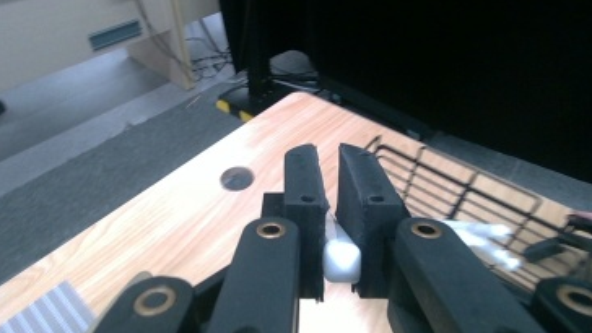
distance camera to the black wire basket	20 inches.
